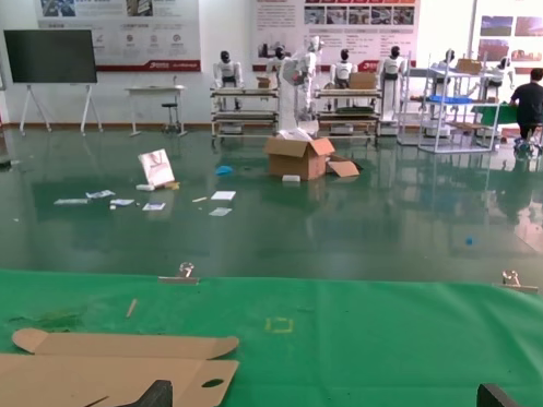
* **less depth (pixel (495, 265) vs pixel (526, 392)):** Pixel (526, 392)
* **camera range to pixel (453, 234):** 11 feet
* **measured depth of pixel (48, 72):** 24 feet
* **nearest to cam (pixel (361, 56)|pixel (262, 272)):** Pixel (262, 272)
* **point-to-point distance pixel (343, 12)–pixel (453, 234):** 16 feet
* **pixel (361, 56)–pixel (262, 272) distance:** 18 feet
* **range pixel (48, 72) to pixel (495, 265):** 24 feet
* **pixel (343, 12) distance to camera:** 23 feet
